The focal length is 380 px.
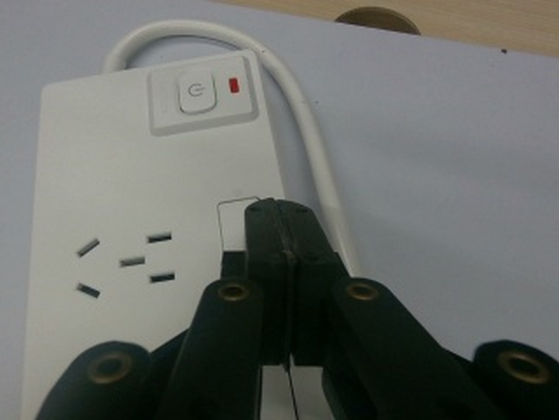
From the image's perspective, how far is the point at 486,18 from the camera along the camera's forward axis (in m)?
0.21

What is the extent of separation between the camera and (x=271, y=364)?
81 mm

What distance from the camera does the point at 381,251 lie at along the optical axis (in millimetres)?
142

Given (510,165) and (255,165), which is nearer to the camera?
(255,165)

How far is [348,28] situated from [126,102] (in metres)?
0.11

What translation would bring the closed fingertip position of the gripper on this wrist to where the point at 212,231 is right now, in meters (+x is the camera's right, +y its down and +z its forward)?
(-0.019, 0.001, 0.005)

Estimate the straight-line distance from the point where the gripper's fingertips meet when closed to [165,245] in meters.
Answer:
0.03

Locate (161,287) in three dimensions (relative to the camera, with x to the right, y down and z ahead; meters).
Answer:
(-0.036, 0.023, 0.112)

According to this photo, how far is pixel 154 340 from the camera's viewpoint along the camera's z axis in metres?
0.11

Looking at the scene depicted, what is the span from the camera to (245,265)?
3.18 inches

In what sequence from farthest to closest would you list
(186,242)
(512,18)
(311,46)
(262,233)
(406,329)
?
1. (512,18)
2. (311,46)
3. (186,242)
4. (262,233)
5. (406,329)

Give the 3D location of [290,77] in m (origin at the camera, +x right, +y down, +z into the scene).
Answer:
(0.004, -0.056, 0.162)

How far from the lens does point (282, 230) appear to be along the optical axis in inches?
3.44

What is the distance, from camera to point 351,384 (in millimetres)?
64

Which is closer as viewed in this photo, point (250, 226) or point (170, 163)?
point (250, 226)

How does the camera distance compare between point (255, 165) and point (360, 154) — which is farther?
point (360, 154)

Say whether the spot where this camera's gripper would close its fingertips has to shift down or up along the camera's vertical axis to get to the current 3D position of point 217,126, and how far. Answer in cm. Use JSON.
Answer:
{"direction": "up", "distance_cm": 3.6}

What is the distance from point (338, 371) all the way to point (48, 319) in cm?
8.9

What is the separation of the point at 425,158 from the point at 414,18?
102mm

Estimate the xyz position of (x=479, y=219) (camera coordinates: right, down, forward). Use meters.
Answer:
(0.073, 0.004, 0.147)

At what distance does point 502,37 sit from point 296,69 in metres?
0.12

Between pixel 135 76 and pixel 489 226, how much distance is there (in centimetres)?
14.3

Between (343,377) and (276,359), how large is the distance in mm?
17

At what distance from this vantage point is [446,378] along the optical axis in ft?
0.18

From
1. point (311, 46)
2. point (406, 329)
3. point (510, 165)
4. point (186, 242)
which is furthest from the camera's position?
point (311, 46)

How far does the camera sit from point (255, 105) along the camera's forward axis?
13.5cm

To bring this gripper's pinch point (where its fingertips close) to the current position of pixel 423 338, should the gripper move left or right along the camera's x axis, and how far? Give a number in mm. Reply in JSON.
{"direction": "right", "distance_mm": 25}
